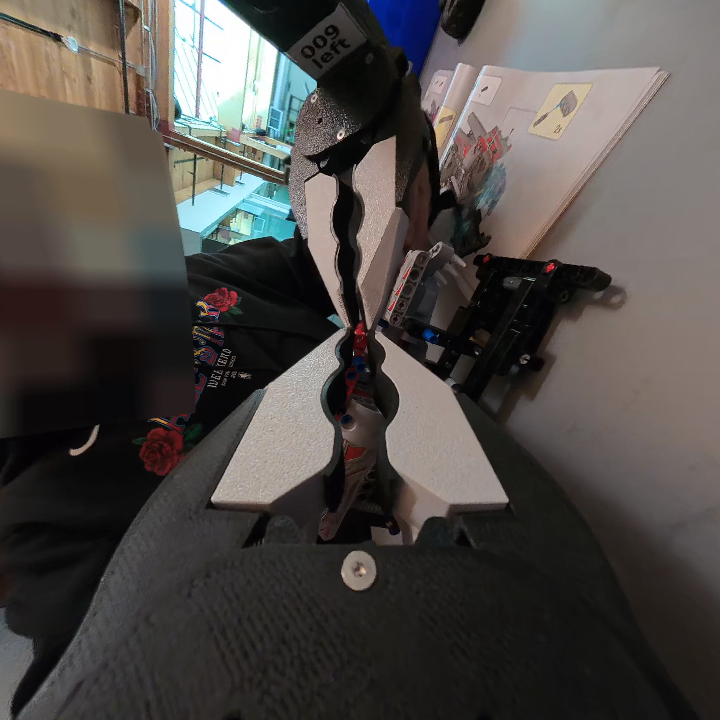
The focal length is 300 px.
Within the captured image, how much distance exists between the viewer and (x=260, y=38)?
4406mm

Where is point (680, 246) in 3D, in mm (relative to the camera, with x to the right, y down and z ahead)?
(112, -40, 106)

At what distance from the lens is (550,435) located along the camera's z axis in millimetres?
136

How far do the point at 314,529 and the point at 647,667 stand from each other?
10.2 cm

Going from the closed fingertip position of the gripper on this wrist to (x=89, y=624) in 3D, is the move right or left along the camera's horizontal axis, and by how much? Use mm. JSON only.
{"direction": "left", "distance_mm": 42}

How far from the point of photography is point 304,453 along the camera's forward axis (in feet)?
0.243

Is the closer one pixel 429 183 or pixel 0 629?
pixel 429 183

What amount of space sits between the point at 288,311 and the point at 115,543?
31.8cm

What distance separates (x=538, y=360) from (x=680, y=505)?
0.070 meters

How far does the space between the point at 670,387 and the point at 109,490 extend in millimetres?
412

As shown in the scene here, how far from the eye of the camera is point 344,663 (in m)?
0.040

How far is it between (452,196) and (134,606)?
30.5 cm

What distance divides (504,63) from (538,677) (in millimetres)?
358

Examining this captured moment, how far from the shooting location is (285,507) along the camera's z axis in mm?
65

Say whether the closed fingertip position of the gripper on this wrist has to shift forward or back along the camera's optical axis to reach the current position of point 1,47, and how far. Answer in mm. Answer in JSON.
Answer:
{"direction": "forward", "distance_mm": 2337}

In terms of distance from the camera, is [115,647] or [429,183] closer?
[115,647]

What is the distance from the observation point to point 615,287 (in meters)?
0.124

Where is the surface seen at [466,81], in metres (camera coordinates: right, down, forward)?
(0.095, -0.249, 0.270)

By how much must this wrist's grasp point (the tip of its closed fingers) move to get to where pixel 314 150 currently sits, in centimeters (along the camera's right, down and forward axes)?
(-2.8, -11.4, 3.2)

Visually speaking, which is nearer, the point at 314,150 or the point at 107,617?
the point at 107,617

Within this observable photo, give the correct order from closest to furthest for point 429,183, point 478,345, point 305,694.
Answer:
1. point 305,694
2. point 478,345
3. point 429,183

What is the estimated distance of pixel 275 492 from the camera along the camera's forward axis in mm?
65

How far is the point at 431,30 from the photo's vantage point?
443 mm

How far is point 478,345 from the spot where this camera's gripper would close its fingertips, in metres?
0.067

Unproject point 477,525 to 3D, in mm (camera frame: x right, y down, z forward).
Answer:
(23, 33, 60)

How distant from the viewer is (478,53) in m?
0.291

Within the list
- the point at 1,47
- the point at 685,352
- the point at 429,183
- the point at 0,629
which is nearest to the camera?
the point at 685,352
